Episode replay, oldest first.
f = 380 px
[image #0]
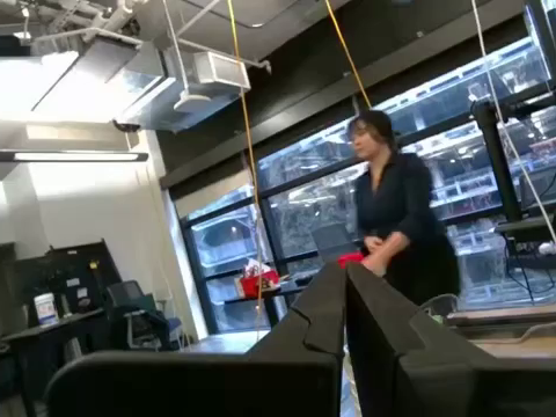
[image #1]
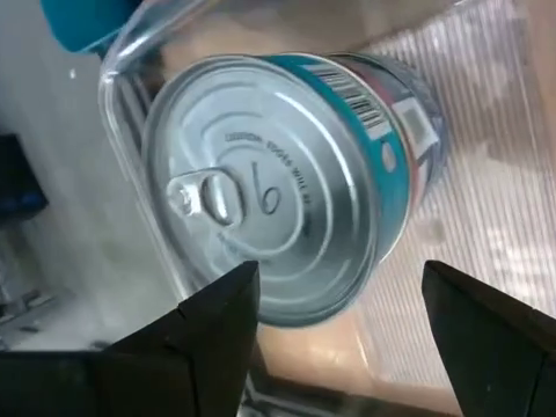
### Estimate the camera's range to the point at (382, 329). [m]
0.23

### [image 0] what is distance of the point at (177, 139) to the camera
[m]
3.87

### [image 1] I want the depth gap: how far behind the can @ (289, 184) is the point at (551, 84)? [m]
0.03

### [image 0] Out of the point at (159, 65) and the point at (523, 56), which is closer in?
point at (523, 56)

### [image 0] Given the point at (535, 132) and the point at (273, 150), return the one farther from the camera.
point at (273, 150)

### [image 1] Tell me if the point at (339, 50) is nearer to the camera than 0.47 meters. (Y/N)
Y

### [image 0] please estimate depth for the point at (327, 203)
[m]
3.05

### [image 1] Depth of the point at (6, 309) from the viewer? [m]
2.21

